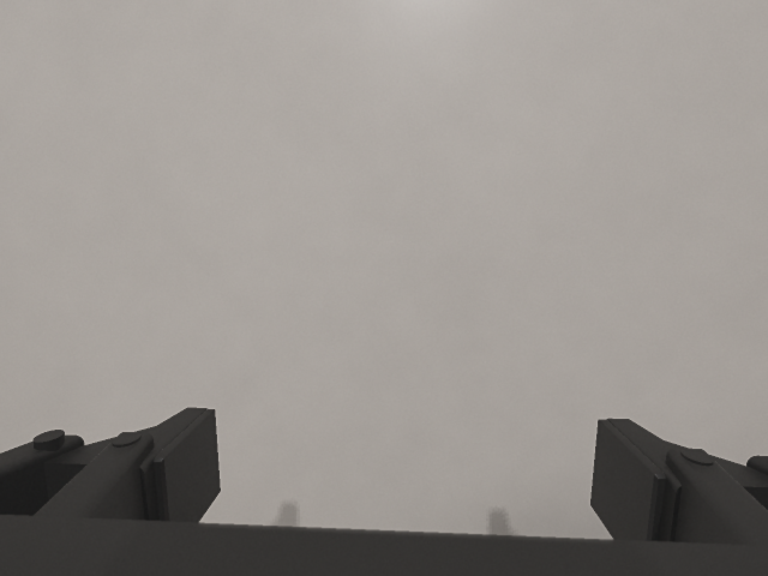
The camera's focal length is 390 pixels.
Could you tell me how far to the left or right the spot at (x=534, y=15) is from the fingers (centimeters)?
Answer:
Right by 5.4 cm
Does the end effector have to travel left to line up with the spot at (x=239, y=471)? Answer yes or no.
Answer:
Yes
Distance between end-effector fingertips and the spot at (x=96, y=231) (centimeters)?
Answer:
18.5 cm
